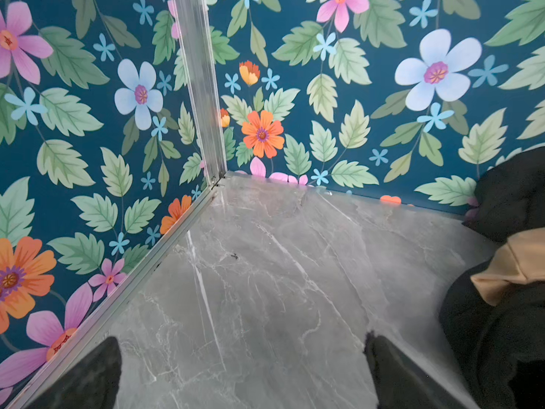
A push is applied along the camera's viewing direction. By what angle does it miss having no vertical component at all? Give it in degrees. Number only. 38
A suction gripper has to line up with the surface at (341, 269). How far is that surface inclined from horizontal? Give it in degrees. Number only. 0
